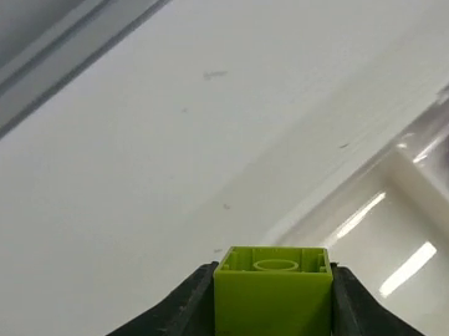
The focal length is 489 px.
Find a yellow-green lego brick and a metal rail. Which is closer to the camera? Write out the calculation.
Yellow-green lego brick: pixel (274, 300), depth ≈ 12.9 cm
Metal rail: pixel (56, 51), depth ≈ 34.6 cm
Depths: 12.9 < 34.6
Answer: yellow-green lego brick
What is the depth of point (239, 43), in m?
0.335
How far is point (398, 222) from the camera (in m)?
0.304
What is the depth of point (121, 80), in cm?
33.9
